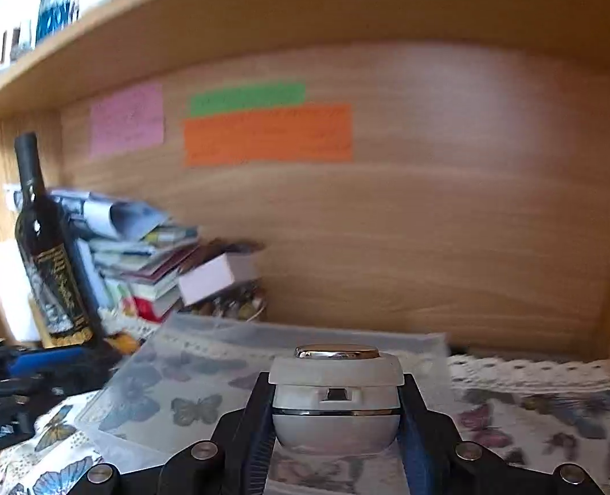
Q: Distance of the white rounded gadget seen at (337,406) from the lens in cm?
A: 9.0
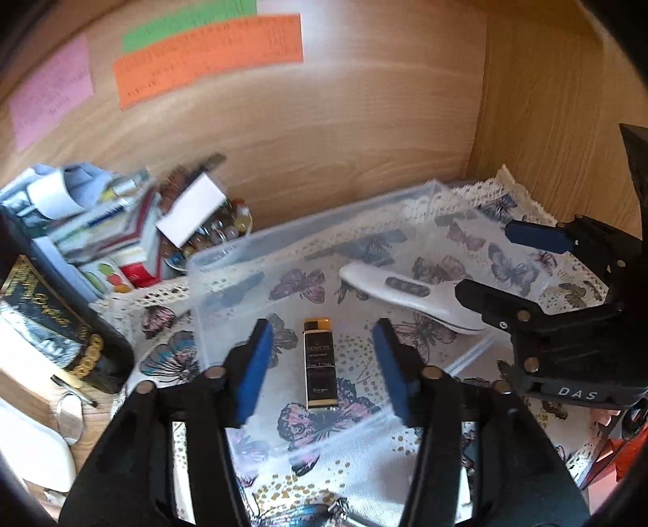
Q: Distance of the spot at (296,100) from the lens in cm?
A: 24.0
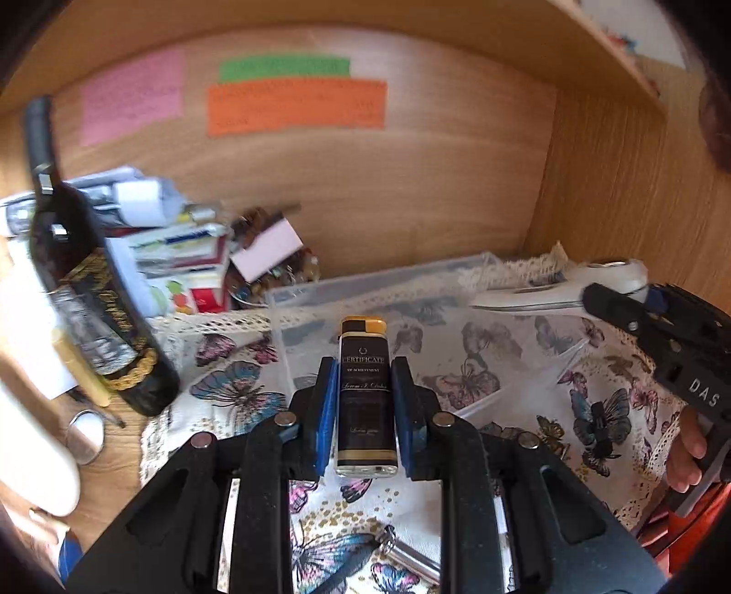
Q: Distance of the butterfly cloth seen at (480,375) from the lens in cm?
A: 25.9
